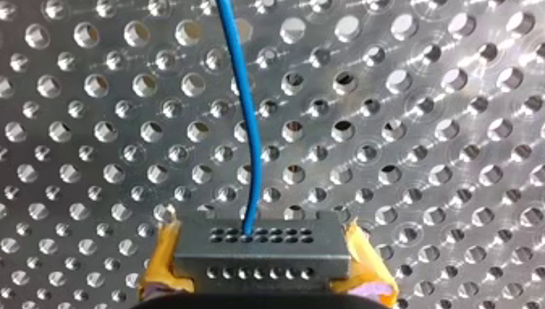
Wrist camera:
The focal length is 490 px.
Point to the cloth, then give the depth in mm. I can't see the cloth here.
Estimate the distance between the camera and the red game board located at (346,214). This photo doesn't show any red game board.
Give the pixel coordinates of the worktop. (31,126)
